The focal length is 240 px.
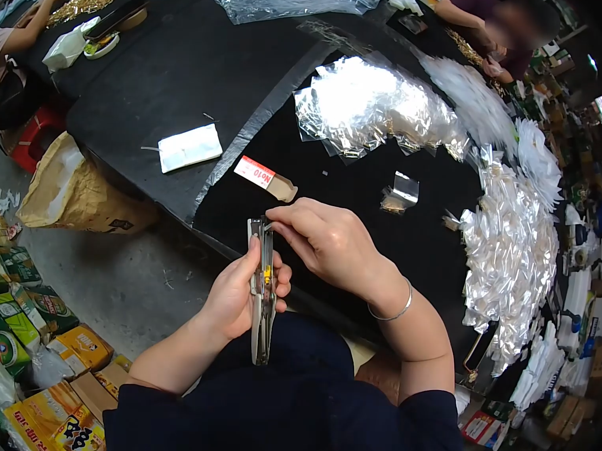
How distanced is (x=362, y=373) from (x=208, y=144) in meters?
1.016

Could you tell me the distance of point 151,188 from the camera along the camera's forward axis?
0.968 ft

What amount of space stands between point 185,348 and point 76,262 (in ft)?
3.479

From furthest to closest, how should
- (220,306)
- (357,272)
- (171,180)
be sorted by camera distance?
(171,180)
(220,306)
(357,272)

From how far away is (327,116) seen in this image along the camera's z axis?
1.213 feet

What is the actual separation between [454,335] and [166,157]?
0.646m

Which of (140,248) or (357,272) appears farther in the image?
(140,248)

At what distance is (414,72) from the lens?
468mm

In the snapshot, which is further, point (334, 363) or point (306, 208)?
point (334, 363)

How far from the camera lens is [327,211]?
218 mm

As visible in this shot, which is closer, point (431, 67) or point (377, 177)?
point (377, 177)

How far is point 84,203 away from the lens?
456 mm

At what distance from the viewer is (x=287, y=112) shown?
362mm

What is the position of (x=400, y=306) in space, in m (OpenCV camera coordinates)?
(0.111, 0.089, 0.243)

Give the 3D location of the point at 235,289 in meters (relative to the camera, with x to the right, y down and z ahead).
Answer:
(-0.070, 0.069, 0.250)

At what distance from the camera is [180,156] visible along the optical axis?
11.87 inches

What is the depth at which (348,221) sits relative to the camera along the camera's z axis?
213mm

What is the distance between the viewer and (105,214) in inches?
22.21

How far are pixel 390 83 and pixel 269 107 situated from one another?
0.790 feet

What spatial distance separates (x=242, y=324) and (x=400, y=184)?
0.308 m

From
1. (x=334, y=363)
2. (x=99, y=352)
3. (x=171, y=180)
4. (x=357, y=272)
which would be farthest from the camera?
(x=99, y=352)

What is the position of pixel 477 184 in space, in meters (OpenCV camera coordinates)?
(0.446, -0.105, 0.485)

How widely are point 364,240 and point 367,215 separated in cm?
16.5
